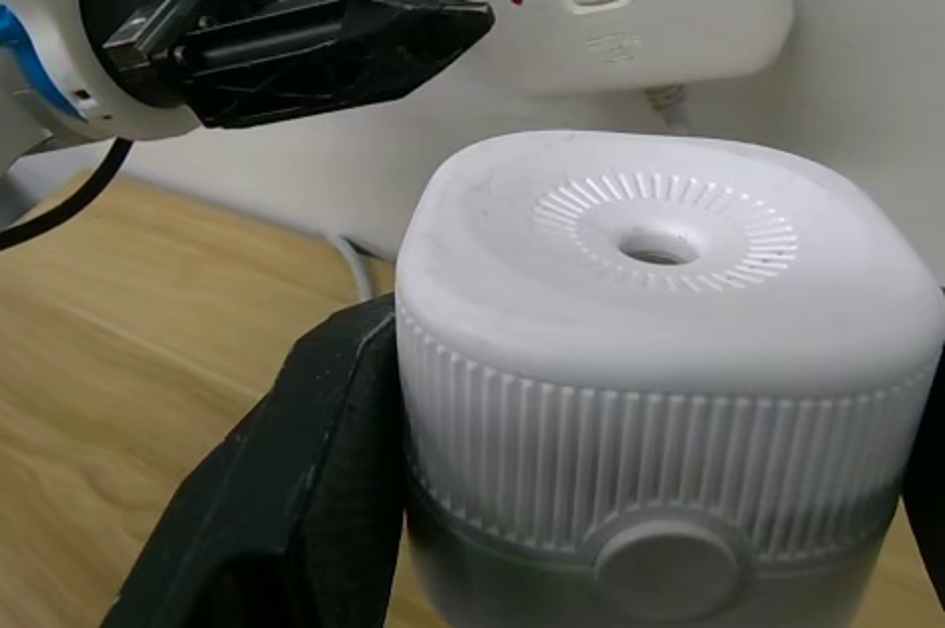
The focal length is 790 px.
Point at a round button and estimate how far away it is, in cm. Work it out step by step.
Pixel: (661, 568)
Edge pixels: (595, 570), (738, 570)
Span in the image = 738 - 595 = 143 px
Real span ≈ 1.3 cm
Depth = focal length * real span / span in the image = 790 * 1.3 / 143 = 7.2 cm
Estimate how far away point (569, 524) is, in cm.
6.9
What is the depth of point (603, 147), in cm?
10.9
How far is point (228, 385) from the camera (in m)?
0.403
